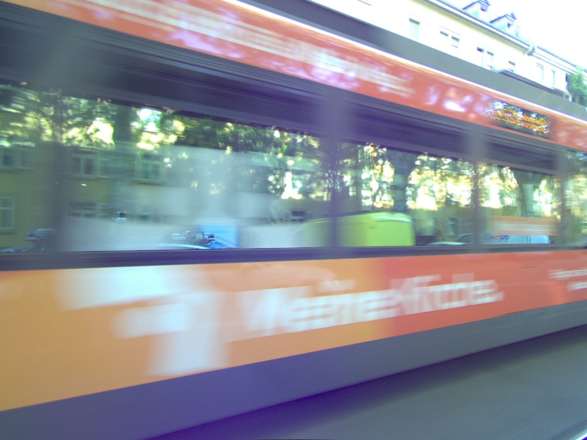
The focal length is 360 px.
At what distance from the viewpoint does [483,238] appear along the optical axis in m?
3.73

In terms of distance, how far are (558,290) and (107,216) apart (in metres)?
5.15

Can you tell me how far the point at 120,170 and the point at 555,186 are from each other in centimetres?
496

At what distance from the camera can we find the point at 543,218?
4435 millimetres

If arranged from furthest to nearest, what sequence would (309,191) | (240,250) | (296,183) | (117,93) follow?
(309,191), (296,183), (240,250), (117,93)

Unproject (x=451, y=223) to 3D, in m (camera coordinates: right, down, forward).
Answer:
(1.90, 0.05, 4.33)

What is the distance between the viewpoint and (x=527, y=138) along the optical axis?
4.17 metres

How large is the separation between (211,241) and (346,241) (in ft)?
3.55

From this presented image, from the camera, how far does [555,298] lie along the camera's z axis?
4.53 meters

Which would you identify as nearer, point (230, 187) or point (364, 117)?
point (230, 187)

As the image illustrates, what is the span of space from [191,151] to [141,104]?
1.20 feet

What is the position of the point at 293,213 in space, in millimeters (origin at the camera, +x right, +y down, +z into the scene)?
(-2, -45, 2655)

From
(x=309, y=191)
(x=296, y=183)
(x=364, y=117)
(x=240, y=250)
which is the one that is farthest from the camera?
(x=364, y=117)

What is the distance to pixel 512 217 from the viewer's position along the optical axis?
4054mm

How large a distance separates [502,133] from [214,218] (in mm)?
3333

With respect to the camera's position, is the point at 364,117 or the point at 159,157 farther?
the point at 364,117

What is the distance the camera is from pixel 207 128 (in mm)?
2344

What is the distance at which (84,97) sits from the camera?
6.44 ft

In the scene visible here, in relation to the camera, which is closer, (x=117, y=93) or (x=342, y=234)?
(x=117, y=93)

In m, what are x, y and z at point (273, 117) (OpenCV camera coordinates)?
(-0.15, -0.70, 2.56)

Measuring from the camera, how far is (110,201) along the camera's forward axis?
203 cm

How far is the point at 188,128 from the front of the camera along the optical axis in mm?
2171

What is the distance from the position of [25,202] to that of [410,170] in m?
6.21
